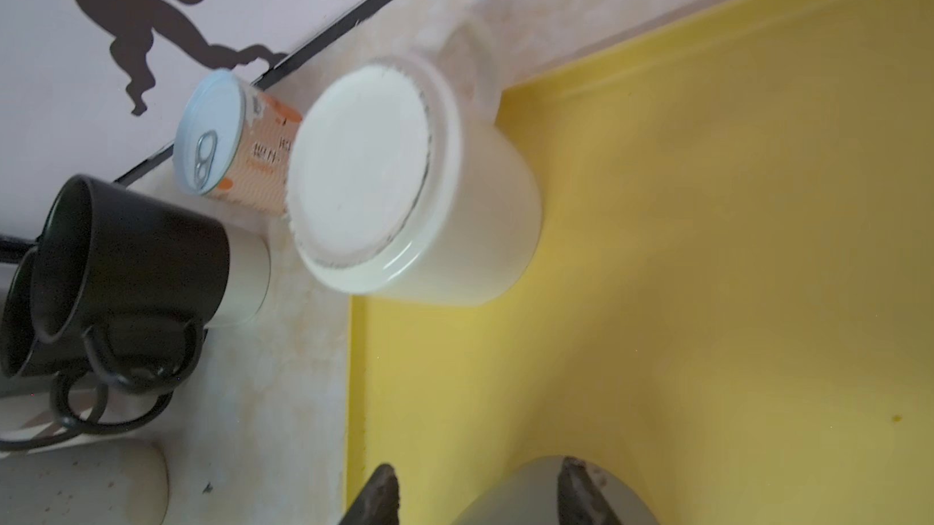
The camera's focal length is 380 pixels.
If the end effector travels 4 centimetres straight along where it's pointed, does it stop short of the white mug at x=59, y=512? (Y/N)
Y
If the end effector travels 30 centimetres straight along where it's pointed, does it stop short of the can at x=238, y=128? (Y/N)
N
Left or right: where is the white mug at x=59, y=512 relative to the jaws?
In this image, the white mug at x=59, y=512 sits on the gripper's left.
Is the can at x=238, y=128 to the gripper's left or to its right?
From the hand's current position, the can at x=238, y=128 is to the left.
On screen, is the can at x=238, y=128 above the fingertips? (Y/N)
Y.
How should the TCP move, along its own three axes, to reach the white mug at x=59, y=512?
The hand-frame displacement from the fingertips to the white mug at x=59, y=512 is 27.2 centimetres left, 16.4 centimetres down and 9.7 centimetres forward.
